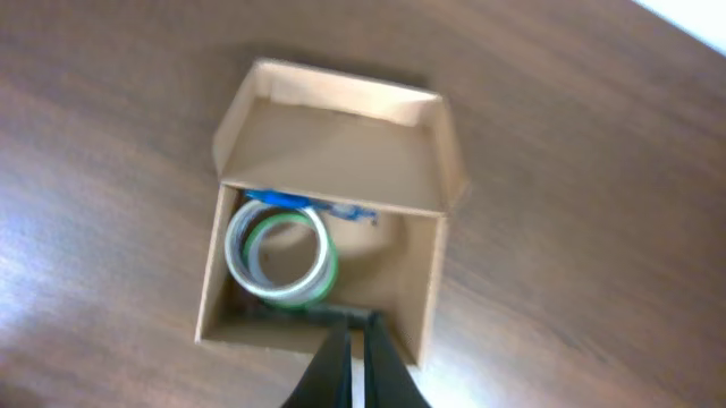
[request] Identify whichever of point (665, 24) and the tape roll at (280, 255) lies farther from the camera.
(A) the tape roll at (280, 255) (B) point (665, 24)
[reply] B
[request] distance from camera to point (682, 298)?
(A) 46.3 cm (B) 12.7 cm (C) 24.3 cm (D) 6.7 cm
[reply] A
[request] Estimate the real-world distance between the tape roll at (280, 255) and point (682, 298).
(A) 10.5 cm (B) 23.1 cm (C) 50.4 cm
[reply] C
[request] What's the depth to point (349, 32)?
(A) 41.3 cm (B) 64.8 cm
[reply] A
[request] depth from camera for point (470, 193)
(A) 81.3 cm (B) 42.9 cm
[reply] B
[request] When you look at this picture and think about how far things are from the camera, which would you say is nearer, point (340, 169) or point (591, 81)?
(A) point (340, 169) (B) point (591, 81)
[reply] A
